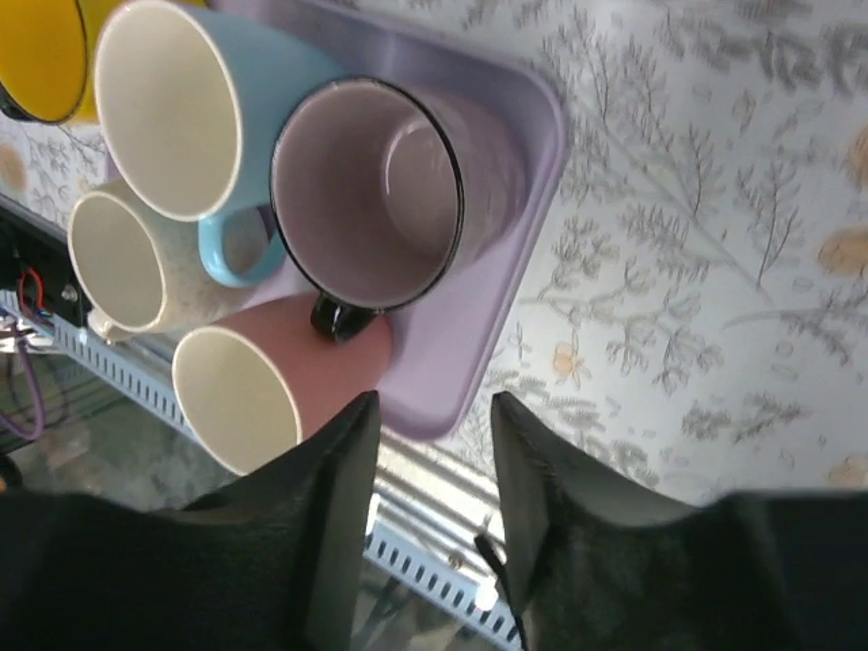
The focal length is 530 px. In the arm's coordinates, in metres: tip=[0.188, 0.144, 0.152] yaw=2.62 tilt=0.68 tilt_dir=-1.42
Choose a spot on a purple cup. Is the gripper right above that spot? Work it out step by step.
Purple cup: pixel (366, 190)
Where the gripper would land: (565, 278)
Gap right in the image ≈ -0.097 m
Gap up in the image ≈ 0.042 m
Image right, in the arm's axes = (cos(yaw), sin(yaw)) = (cos(2.62), sin(2.62)) = (-0.867, 0.498)
Image up, in the arm's axes = (-sin(yaw), cos(yaw)) = (-0.498, -0.867)
Move = gap right · image right + gap up · image up = -0.097 · (-0.867, 0.498) + 0.042 · (-0.498, -0.867) = (0.063, -0.085) m
Target = tip + move = (0.188, 0.144) + (0.063, -0.085) = (0.251, 0.059) m
Distance to move = √(0.063² + (-0.085)²) = 0.106 m
Lined up (within 0.02 m)? 0.106 ≥ 0.02, so no
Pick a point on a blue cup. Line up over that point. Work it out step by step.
Blue cup: pixel (176, 109)
Where the gripper would land: (565, 278)
Gap right in the image ≈ -0.170 m
Gap up in the image ≈ 0.081 m
Image right, in the arm's axes = (cos(yaw), sin(yaw)) = (cos(2.62), sin(2.62)) = (-0.867, 0.498)
Image up, in the arm's axes = (-sin(yaw), cos(yaw)) = (-0.498, -0.867)
Move = gap right · image right + gap up · image up = -0.170 · (-0.867, 0.498) + 0.081 · (-0.498, -0.867) = (0.107, -0.155) m
Target = tip + move = (0.188, 0.144) + (0.107, -0.155) = (0.295, -0.011) m
Distance to move = √(0.107² + (-0.155)²) = 0.188 m
Lined up before the move (within 0.02 m)? 0.188 ≥ 0.02, so no
